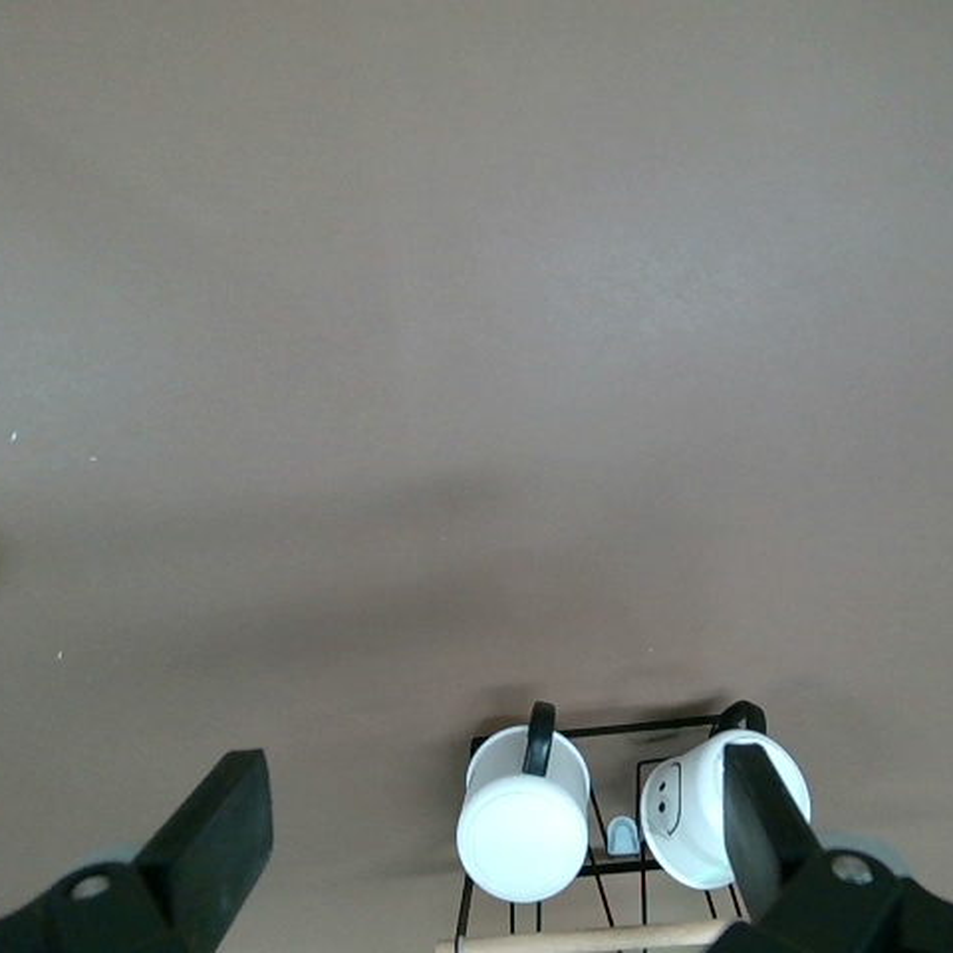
What's the approach distance from the fingertips to the cup at pixel (525, 815)?
(1) 316 millimetres
(2) 469 millimetres
1

